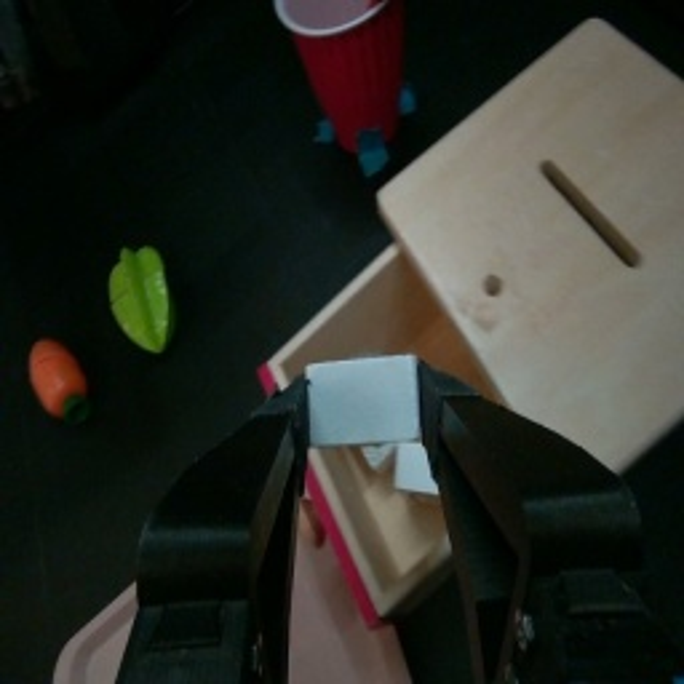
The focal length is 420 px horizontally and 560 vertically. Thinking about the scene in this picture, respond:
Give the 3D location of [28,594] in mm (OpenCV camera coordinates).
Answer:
(-241, 145, 317)

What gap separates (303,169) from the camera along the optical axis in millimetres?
400

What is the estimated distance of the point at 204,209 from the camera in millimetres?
414

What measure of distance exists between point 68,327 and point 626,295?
45.4 cm

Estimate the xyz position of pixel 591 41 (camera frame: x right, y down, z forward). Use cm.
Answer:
(13.4, -12.1, 22.4)

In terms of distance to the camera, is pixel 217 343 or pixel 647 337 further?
pixel 217 343

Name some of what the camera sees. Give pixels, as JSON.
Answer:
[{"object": "open drawer", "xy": [364, 514]}]

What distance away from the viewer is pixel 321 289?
349 millimetres

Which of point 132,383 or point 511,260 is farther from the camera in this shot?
point 132,383

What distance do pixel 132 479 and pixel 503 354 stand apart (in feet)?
0.947

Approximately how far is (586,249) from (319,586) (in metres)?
0.210

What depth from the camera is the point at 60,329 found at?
410 mm

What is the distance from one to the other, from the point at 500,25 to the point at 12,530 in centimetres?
55.5

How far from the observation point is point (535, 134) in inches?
8.37

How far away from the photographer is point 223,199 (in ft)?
1.353

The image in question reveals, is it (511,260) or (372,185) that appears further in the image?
(372,185)

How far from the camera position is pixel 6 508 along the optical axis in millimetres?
351

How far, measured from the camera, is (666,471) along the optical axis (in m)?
0.256
